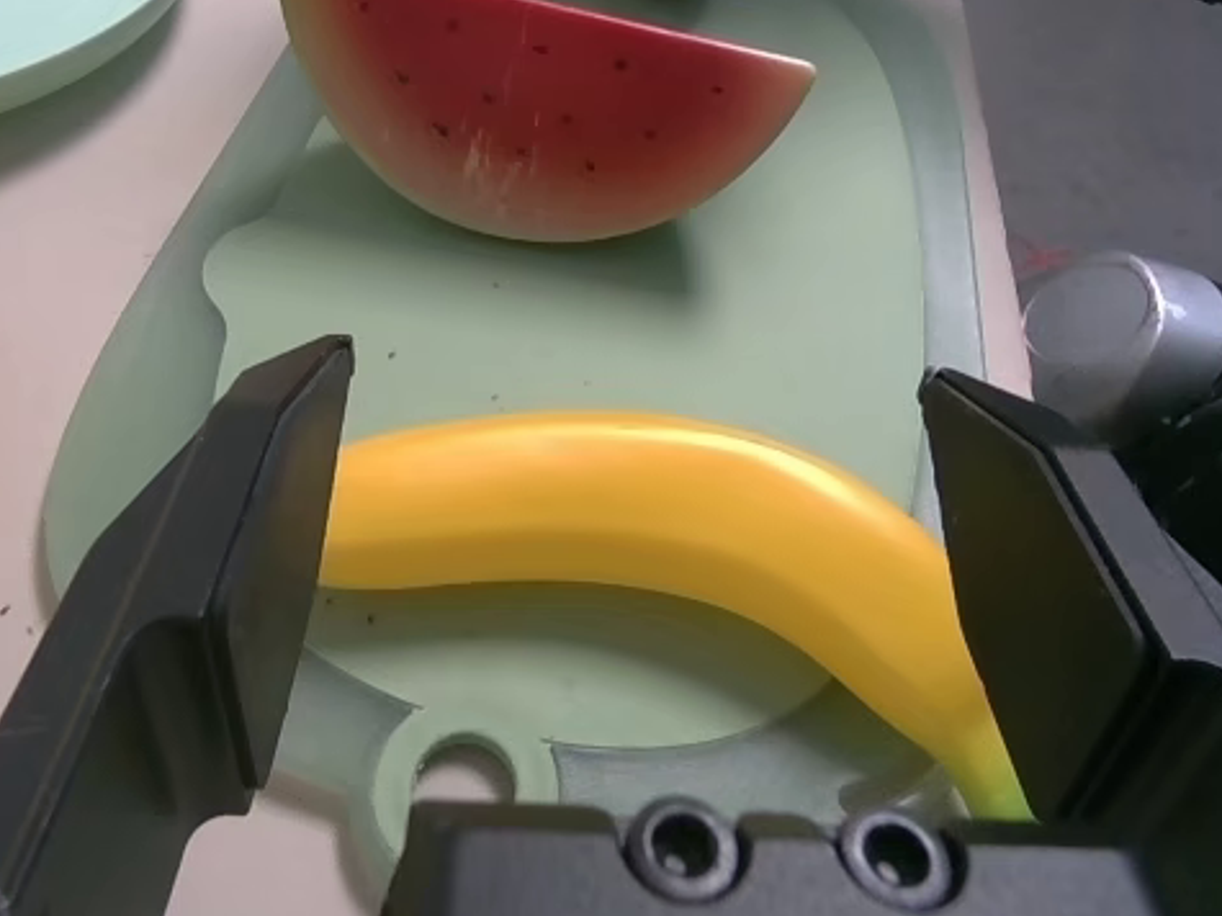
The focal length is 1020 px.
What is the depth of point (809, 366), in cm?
25.9
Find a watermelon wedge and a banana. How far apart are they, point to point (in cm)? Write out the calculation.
Watermelon wedge: pixel (533, 119), depth ~ 24.7 cm
Banana: pixel (711, 513), depth ~ 19.5 cm
Difference across the image ~ 9.4 cm
Depth difference = 24.7 - 19.5 = 5.2 cm
Straight-line distance = sqrt(difference across the image**2 + depth difference**2) = sqrt(9.4**2 + 5.2**2) = 10.7 cm
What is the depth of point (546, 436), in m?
0.202
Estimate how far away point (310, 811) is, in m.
0.185
